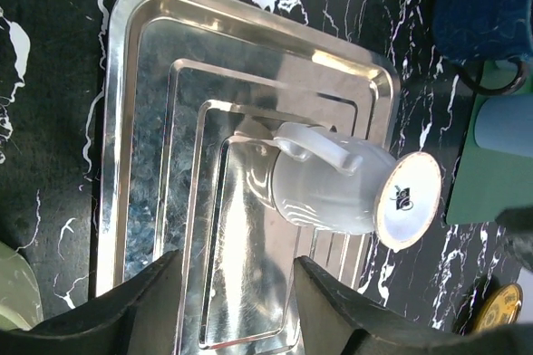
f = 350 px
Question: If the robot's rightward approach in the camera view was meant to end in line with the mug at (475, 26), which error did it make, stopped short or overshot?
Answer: Stopped short

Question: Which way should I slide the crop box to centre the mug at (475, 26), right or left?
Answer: Right

